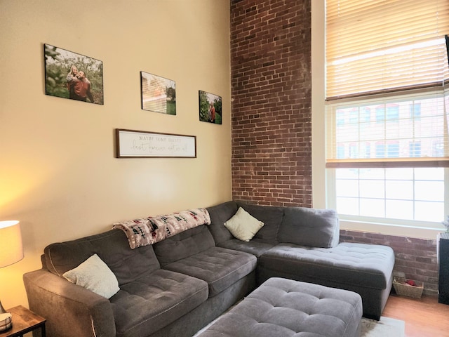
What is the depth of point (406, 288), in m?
3.170
